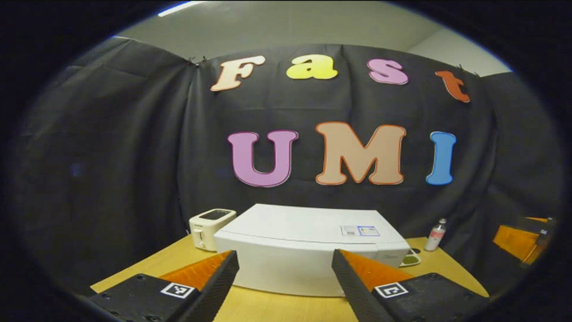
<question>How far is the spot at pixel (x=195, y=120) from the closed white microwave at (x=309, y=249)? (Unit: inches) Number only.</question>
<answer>32</answer>
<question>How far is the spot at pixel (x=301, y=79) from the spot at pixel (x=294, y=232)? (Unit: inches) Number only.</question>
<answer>27</answer>
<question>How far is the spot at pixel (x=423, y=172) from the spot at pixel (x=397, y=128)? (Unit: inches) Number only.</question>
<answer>9</answer>
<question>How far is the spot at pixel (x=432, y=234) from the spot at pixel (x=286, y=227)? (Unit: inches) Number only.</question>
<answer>24</answer>
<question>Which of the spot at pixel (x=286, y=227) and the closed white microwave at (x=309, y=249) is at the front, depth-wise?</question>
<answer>closed white microwave at (x=309, y=249)</answer>
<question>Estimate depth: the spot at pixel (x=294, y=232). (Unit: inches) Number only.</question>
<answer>14</answer>
